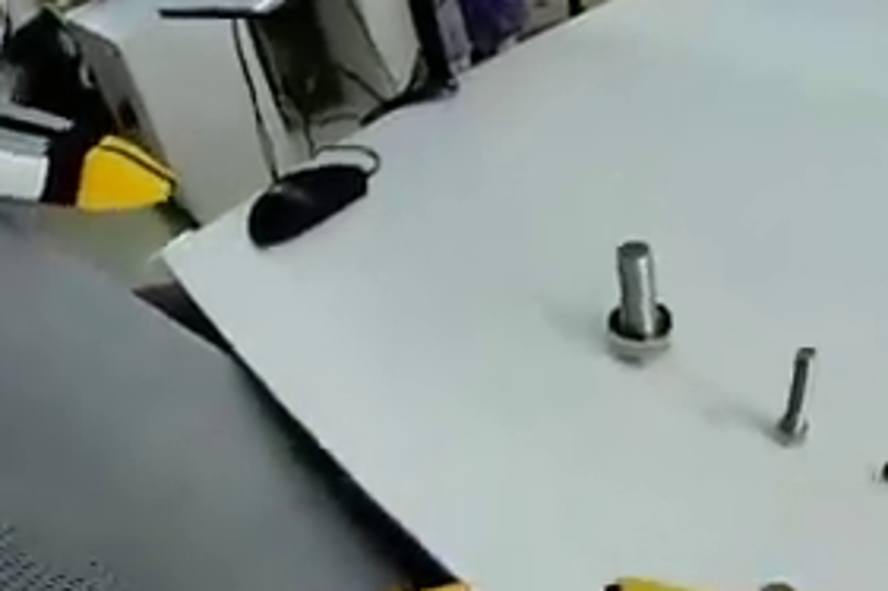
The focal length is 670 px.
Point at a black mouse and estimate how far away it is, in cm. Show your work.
Position in the image: (304, 194)
Edge pixels: (246, 229), (368, 168)
Apparent size = √((368 - 246)² + (229 - 168)²) = 136 px
Actual size ≈ 11.8 cm
Distance from the camera = focal length · actual size / apparent size = 670 · 11.8 / 136 = 58.1 cm
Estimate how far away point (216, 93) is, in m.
2.007
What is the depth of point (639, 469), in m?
0.314
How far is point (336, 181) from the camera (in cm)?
55.4
